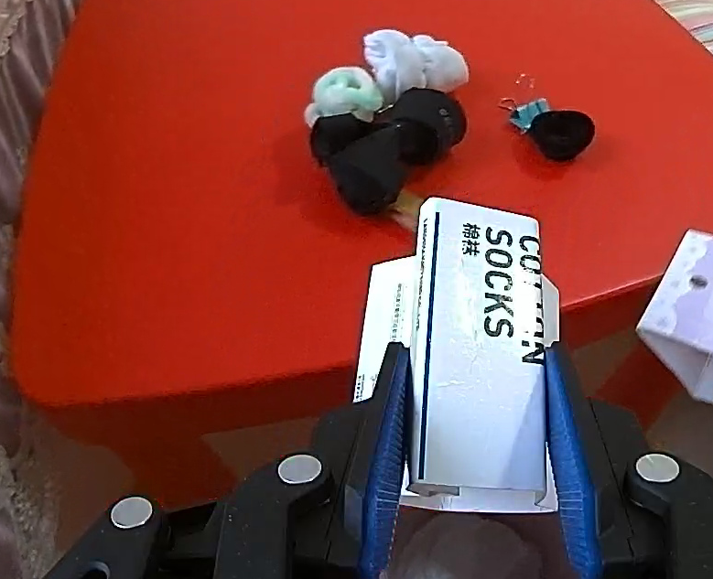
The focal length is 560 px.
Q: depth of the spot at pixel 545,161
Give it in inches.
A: 11.9
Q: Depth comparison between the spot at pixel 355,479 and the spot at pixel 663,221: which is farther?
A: spot at pixel 663,221
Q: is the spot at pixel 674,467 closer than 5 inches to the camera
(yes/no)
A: yes
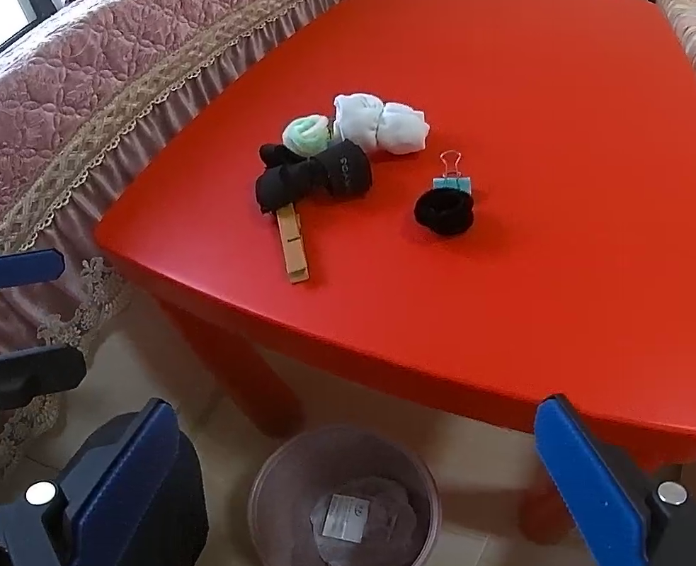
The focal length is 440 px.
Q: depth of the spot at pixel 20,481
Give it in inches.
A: 14.4
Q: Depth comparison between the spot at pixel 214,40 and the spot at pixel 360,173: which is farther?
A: spot at pixel 214,40
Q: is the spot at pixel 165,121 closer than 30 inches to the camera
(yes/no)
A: yes
